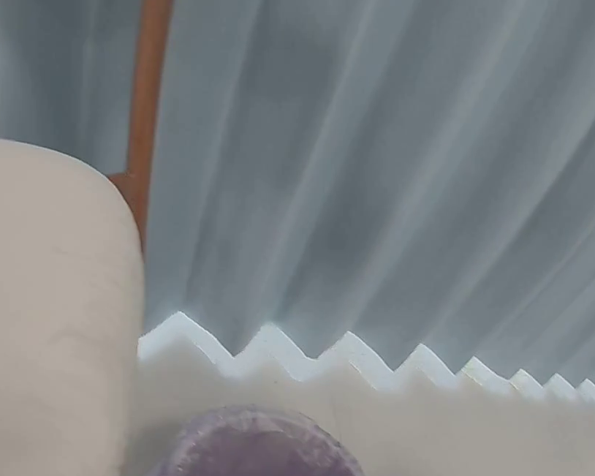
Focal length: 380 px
Prompt: How far from the camera would you say the point at (446,300) is, in inches?
Response: 28.4 in.

Prompt: How far from the camera would you say the point at (57,55) is, in inches?
Response: 16.4 in.

Prompt: How far from the camera would you say the point at (300,31) is, in inches?
Response: 18.0 in.

Prompt: How far from the camera would you say the point at (11,18) is, in inches?
Response: 13.1 in.

Prompt: How far from the camera would you say the point at (516,22) is, in inches?
Response: 17.1 in.

Prompt: How far from the camera would you say the point at (197,37) is, in inches?
Response: 16.9 in.

Prompt: Could you estimate how far the point at (207,79) is from the camera, in inches?
Response: 18.9 in.

Prompt: How far do you reckon the point at (207,79) is from the point at (197,37), in inches?
Response: 2.4 in.

